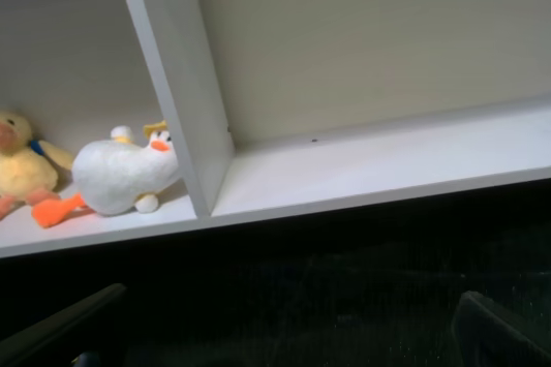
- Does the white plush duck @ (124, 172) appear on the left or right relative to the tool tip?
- left
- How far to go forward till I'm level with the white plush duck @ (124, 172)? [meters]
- 0.217 meters
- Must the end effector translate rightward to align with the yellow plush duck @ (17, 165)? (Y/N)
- N
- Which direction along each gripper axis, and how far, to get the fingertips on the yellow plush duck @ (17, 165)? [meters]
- 0.326 meters to the left / 0.086 meters down / 0.275 meters forward
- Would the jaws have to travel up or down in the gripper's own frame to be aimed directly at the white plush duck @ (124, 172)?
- down
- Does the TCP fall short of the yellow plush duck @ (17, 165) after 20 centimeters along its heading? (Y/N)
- Y
